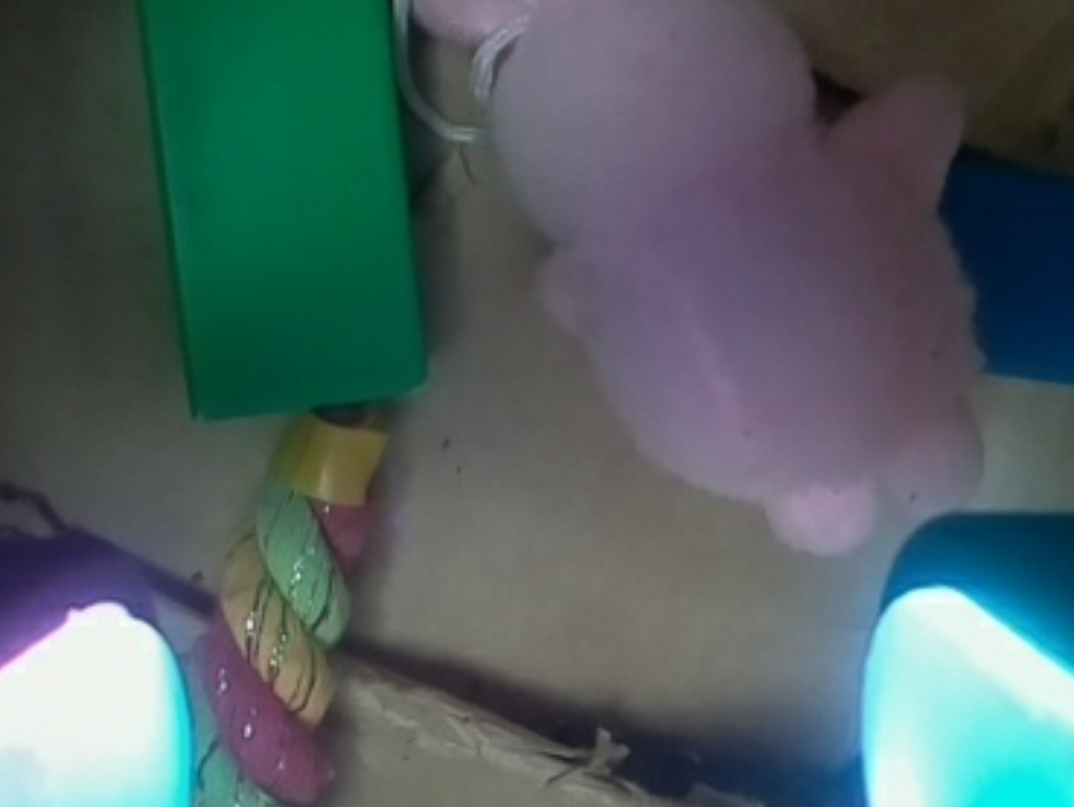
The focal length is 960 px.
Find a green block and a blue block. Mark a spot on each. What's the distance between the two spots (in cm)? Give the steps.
Green block: at (280, 150), depth ≈ 11.7 cm
Blue block: at (1066, 272), depth ≈ 13.4 cm
Difference in the image plane ≈ 10.9 cm
Depth difference = 13.4 - 11.7 = 1.7 cm
Total distance = √(difference in the image plane² + depth difference²) = √(10.9² + 1.7²) = 11.0 cm
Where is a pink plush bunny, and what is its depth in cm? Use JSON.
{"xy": [729, 240], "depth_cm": 10.5}
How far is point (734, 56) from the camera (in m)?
0.107
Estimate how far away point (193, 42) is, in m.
0.116
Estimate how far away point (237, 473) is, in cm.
13.1
